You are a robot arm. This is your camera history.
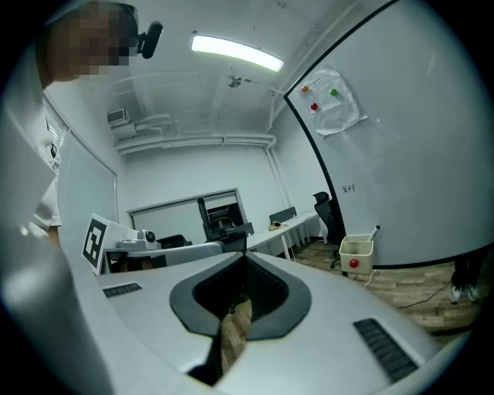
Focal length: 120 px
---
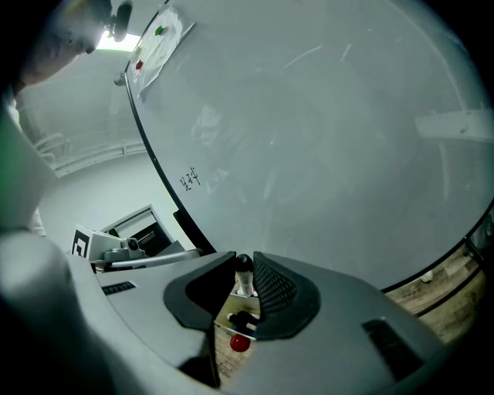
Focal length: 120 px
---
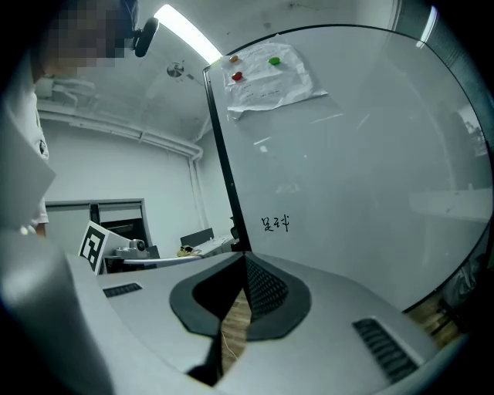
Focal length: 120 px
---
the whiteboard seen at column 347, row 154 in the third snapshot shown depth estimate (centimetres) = 15
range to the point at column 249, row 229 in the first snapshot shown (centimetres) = 216
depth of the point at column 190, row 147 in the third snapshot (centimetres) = 229
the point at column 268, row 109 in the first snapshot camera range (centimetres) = 244
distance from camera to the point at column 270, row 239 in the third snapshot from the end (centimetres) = 170
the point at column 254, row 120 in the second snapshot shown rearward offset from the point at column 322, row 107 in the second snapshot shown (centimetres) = 3
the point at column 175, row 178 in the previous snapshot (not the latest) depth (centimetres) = 19
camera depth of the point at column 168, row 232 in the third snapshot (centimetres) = 173
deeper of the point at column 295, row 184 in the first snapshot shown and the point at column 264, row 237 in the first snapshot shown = point at column 295, row 184 in the first snapshot shown
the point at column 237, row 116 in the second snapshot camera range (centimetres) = 11
